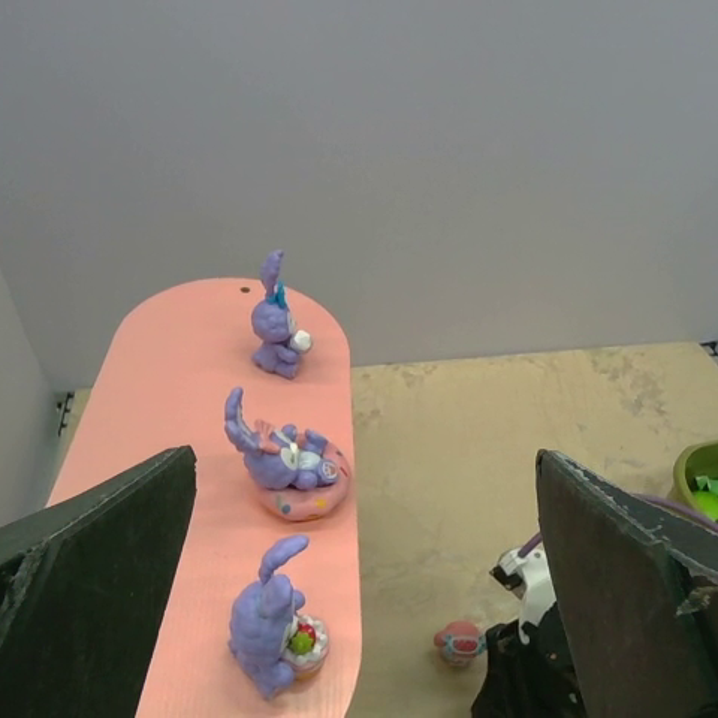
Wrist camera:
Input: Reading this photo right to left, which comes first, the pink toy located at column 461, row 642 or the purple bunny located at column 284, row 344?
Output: the pink toy
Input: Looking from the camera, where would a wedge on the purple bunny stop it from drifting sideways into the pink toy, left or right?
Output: right
